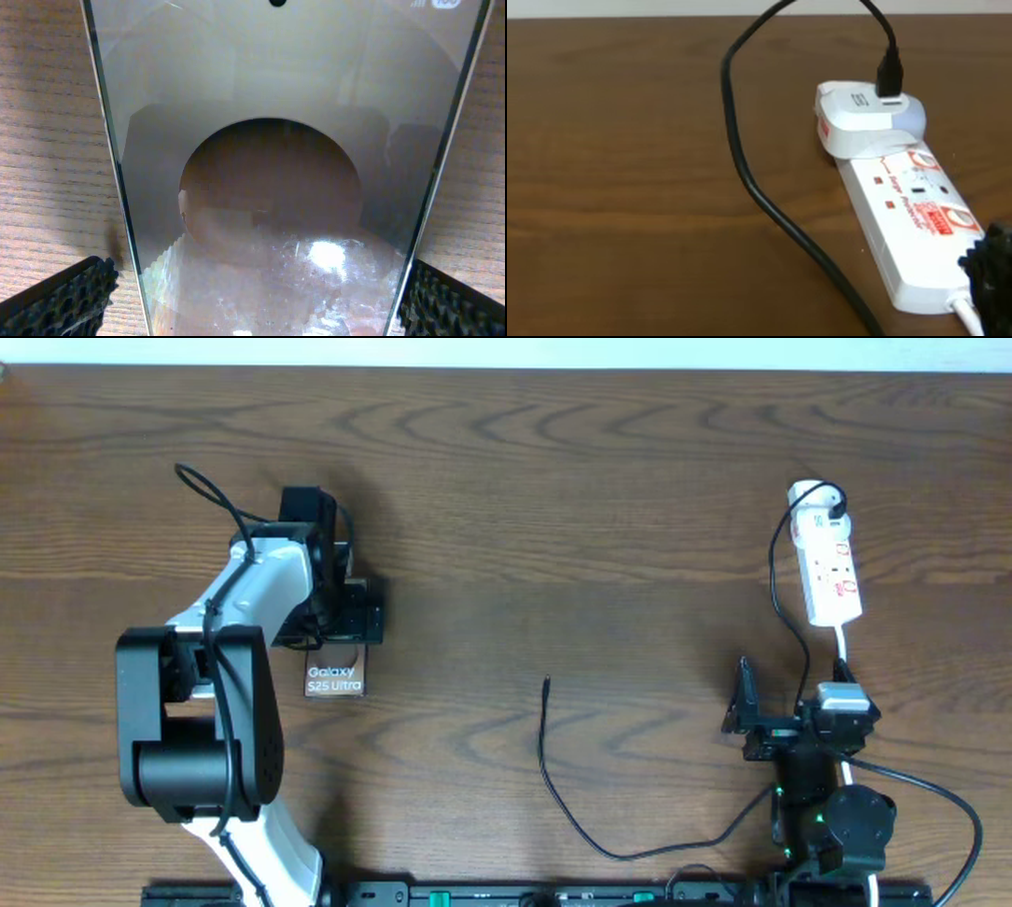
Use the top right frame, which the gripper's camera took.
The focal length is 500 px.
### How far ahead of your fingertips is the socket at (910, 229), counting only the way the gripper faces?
About 6.2 in, forward only.

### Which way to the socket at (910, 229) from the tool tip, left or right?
right

